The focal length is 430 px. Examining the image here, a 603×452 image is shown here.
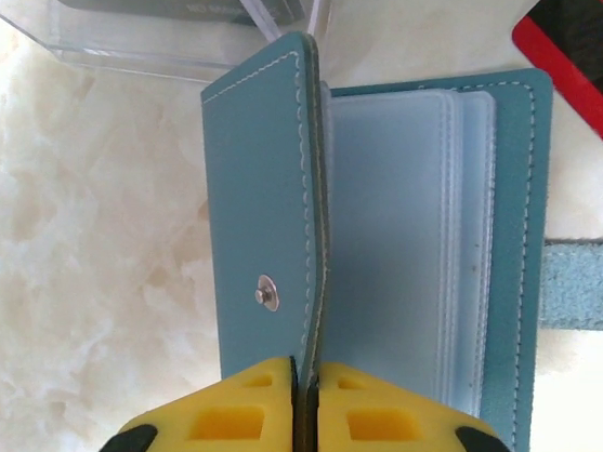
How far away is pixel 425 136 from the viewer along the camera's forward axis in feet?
0.324

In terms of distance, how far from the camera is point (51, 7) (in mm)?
159

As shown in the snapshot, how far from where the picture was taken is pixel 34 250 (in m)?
0.185

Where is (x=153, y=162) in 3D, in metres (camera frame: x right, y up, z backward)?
(-0.052, 0.022, -0.150)

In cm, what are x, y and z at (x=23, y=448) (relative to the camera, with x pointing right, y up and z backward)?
(-14.0, -11.2, -21.3)

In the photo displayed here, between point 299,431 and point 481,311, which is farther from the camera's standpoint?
point 481,311

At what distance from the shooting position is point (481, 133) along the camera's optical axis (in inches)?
3.76

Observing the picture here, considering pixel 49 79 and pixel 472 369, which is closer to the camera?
pixel 472 369

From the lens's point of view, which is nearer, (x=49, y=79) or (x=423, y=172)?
(x=423, y=172)

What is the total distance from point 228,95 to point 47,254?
0.127m

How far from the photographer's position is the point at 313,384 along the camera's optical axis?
7.9cm

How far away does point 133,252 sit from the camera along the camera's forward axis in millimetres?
160

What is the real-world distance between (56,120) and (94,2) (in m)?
0.049

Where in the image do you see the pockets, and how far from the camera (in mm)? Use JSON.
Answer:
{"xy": [392, 246], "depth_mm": 106}

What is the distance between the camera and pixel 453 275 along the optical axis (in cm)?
10.0

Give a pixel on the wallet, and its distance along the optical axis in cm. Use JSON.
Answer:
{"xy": [258, 181], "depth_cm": 9.6}

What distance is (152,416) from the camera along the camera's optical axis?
0.067 m

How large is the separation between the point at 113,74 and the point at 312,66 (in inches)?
4.10
